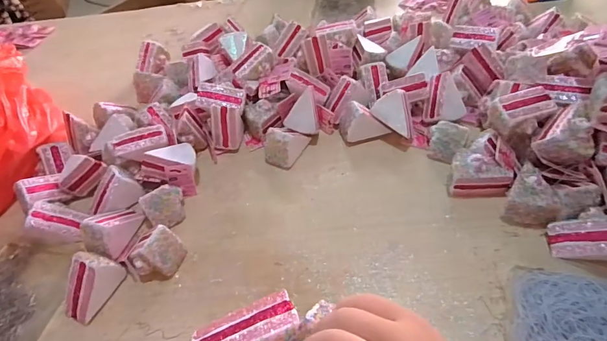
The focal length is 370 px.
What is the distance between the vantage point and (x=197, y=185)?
0.69m

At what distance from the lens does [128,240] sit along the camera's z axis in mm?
607

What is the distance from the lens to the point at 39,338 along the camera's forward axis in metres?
0.52

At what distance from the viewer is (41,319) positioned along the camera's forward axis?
541 millimetres

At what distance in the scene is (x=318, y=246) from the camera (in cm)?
57.7

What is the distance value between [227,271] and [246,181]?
0.586ft

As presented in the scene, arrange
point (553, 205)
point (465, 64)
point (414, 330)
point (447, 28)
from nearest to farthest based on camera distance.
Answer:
point (414, 330)
point (553, 205)
point (465, 64)
point (447, 28)

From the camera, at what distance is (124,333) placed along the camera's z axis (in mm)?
521

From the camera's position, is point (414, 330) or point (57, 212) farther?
point (57, 212)

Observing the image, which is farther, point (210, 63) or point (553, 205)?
point (210, 63)

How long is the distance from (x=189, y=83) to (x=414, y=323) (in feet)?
2.52

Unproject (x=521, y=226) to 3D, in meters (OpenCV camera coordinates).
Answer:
(0.335, 0.086, 0.574)

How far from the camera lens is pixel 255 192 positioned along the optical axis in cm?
66.4

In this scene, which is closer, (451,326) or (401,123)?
(451,326)

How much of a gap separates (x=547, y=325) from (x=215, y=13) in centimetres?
108.6

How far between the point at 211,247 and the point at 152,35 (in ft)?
2.69

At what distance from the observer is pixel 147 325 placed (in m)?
0.52

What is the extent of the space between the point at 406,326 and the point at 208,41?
0.90 metres

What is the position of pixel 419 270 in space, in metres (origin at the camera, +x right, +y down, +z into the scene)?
(0.166, 0.143, 0.536)

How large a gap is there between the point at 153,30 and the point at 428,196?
0.98 meters

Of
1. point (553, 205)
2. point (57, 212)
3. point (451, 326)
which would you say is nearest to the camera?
point (451, 326)

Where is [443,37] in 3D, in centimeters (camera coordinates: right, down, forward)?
(32.0, -30.4, 85.8)

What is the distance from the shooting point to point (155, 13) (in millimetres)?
1203
